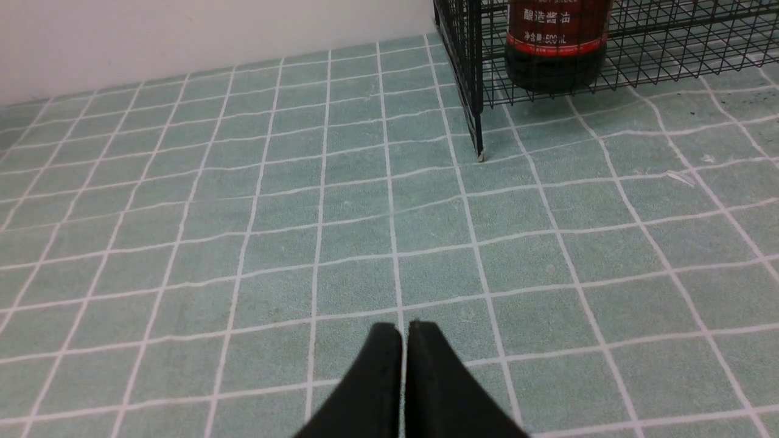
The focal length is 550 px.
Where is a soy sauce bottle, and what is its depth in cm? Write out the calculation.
Pixel: (558, 28)
Endpoints: (506, 46), (606, 46)
Size in the image = 606 - 506 = 100 px
True size ≈ 6.5 cm
Distance from the camera = focal length × true size / size in the image = 550 × 6.5 / 100 = 35.8 cm
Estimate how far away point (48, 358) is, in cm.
29.1
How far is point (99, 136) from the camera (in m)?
0.46
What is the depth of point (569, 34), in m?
0.35
